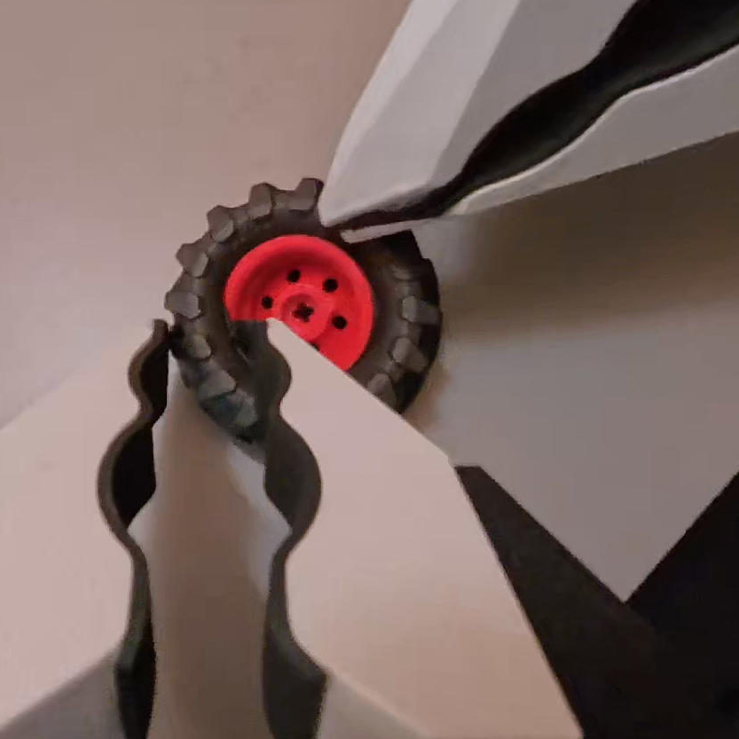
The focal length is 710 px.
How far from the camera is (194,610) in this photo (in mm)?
151

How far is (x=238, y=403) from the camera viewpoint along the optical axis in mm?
142

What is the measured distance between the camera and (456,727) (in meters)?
0.067

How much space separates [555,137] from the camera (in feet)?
0.399

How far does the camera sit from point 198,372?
0.141m

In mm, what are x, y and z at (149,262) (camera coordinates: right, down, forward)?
(-54, -26, 167)

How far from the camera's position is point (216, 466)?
0.159 metres

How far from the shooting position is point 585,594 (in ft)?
0.276

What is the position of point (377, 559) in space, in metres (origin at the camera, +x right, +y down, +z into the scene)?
(0.000, 0.022, 0.084)

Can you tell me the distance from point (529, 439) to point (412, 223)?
63mm

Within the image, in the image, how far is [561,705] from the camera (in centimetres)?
7.1

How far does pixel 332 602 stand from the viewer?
0.252ft

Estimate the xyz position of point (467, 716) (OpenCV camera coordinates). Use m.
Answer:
(0.008, 0.032, 0.068)
